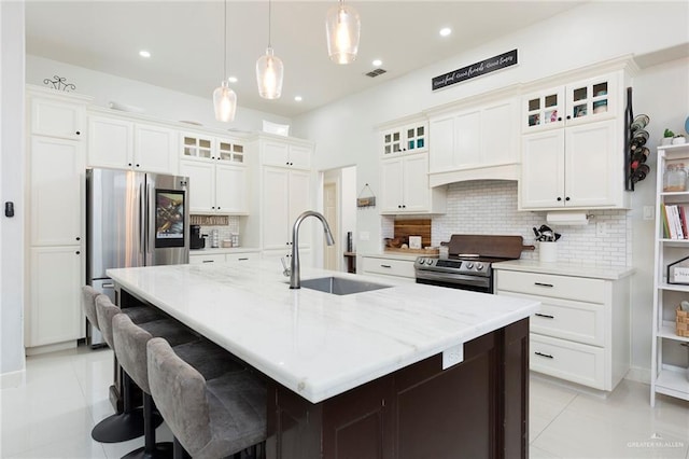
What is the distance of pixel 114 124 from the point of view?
4.07 m

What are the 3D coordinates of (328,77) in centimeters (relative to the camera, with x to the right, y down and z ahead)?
(-20, -194, 462)

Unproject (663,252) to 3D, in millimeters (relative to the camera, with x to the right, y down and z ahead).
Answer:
(2509, 182, 2850)

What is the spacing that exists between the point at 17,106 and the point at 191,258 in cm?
224

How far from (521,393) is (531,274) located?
1695mm

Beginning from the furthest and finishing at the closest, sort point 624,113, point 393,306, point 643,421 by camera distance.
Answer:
point 624,113
point 643,421
point 393,306

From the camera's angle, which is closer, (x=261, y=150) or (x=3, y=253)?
(x=3, y=253)

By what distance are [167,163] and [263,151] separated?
1.27 m

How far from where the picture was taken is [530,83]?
3.24m

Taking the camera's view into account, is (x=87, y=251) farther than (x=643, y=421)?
Yes

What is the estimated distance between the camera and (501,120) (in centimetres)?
348

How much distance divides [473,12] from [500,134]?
1.11m

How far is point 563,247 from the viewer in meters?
3.34

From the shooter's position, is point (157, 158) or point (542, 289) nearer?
point (542, 289)

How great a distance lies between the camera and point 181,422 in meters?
1.02

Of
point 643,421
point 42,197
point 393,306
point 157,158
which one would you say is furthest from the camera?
point 157,158

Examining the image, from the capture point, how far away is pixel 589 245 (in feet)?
10.4

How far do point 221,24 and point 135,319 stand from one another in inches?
109

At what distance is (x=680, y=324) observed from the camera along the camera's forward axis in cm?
249

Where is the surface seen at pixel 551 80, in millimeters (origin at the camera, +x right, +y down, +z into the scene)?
(1783, -1283, 3119)

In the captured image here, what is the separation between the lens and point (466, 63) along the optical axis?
156 inches

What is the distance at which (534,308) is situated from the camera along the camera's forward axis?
4.94 ft

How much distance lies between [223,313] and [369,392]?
656 millimetres
